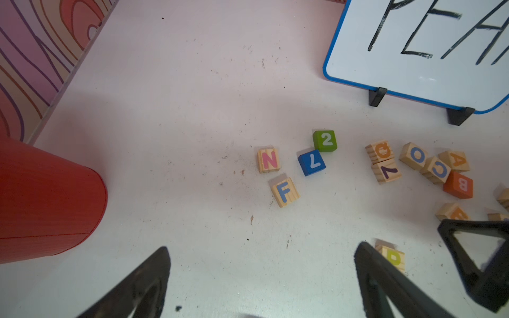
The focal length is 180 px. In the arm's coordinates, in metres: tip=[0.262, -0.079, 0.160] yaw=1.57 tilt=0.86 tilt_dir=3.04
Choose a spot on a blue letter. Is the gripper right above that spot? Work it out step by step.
Blue letter: at (281, 191)
Where the gripper would land: (241, 242)
Gap right in the image ≈ 0.052 m
Gap up in the image ≈ 0.060 m
Image right, in the arm's axes = (cos(yaw), sin(yaw)) = (cos(1.57), sin(1.57)) = (0.001, 1.000)
Image up, in the arm's axes = (-sin(yaw), cos(yaw)) = (-1.000, 0.001)
Move = gap right × image right + gap up × image up = 0.052 × (0.001, 1.000) + 0.060 × (-1.000, 0.001) = (-0.060, 0.052) m
Target = tip + move = (0.262, -0.079) + (-0.060, 0.052) = (0.202, -0.027) m
Distance to move = √((-0.060)² + 0.052²) = 0.079 m
Lined up (within 0.02 m)? 0.079 ≥ 0.02, so no
